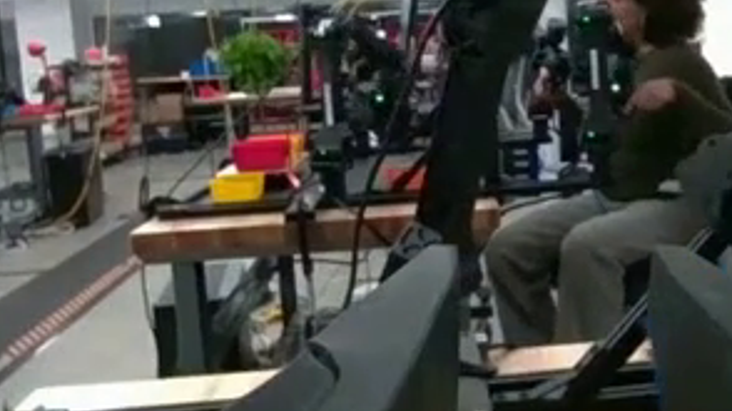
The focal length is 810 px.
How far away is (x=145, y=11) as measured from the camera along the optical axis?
5.564m

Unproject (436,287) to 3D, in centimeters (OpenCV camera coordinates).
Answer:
(0.8, 0.9, 9.0)

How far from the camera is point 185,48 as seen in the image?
555.8 centimetres

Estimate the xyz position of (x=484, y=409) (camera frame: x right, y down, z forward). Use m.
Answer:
(0.103, 0.173, 0.694)

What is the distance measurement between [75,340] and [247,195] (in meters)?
1.893

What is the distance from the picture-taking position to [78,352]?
3415mm

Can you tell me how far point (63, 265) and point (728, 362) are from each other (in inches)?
192.55

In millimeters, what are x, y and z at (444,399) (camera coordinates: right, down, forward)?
(9, 22, 92)

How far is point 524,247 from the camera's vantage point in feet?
6.311

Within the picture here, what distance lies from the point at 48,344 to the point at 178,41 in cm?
262.3

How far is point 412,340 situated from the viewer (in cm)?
7.7

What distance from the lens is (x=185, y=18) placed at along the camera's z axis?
5.506m

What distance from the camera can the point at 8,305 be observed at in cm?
408.2

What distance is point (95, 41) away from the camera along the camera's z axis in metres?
5.624

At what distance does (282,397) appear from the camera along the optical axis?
0.068 metres

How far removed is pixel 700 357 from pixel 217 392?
0.779 m
